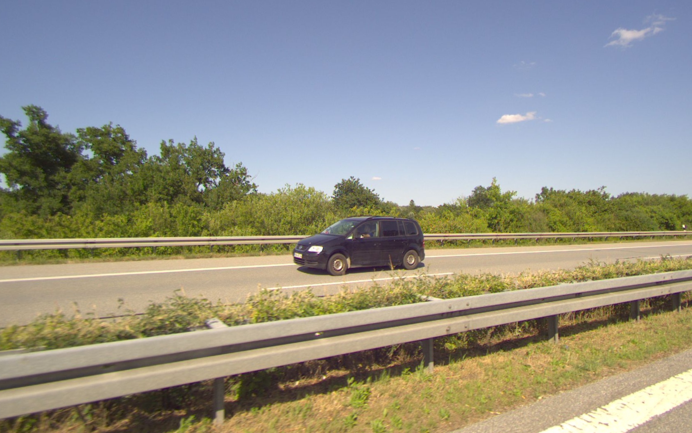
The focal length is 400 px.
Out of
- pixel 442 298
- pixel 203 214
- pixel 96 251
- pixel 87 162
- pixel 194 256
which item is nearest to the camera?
pixel 442 298

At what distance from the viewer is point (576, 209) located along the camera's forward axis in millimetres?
35436

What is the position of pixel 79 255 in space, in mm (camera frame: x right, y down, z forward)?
(-8756, 1222, 13255)

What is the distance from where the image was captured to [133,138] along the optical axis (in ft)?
191

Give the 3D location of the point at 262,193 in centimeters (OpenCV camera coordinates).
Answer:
(-466, -122, 2250)

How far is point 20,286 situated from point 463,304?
9.70 metres

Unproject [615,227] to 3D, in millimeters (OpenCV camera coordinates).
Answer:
(19899, 783, 29920)

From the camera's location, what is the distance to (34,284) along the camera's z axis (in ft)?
29.6

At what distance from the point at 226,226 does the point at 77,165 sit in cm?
4179

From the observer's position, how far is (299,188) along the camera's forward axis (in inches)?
868

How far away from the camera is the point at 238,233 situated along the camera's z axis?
19.1 meters

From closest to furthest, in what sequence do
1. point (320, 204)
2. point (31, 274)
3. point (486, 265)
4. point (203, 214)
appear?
point (31, 274), point (486, 265), point (203, 214), point (320, 204)

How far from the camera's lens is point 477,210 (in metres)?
32.4

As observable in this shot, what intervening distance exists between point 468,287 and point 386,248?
819 cm

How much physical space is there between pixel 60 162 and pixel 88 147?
6118mm

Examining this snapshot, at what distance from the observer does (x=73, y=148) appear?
57795mm

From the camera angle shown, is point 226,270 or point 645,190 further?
point 645,190

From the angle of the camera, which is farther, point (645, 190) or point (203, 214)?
point (645, 190)

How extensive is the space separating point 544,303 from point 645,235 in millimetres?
34907

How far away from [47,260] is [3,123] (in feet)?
153

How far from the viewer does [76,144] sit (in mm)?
57753

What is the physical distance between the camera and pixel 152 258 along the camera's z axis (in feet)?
44.3
